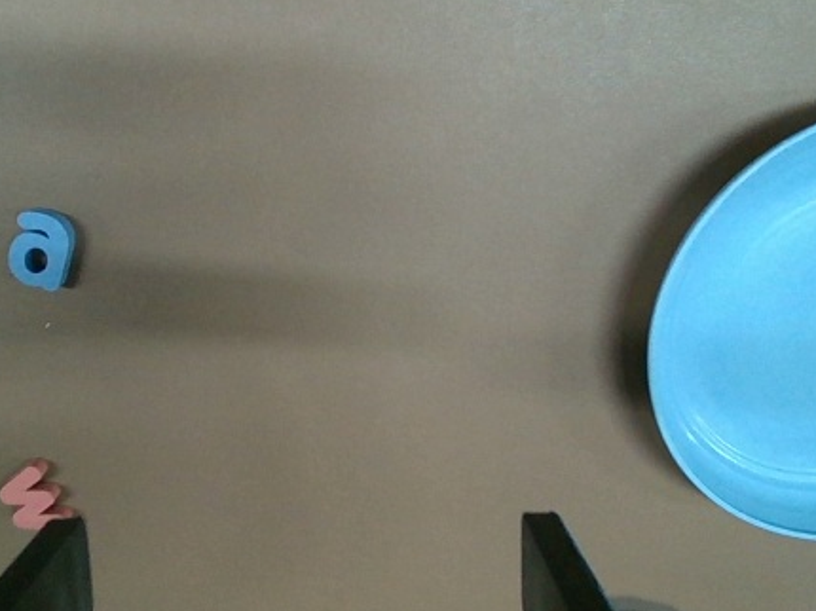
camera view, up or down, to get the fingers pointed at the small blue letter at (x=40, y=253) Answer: up
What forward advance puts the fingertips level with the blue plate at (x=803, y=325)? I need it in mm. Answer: 160 mm
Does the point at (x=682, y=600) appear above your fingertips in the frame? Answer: no
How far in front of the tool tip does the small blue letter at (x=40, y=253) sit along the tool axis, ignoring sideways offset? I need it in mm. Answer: 157 mm
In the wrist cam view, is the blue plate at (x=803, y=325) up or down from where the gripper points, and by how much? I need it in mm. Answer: up by 11 mm
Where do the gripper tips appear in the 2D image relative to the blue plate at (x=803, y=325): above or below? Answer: below
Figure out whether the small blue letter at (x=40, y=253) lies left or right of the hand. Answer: left
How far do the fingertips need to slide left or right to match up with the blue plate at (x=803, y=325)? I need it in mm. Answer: right by 212 mm
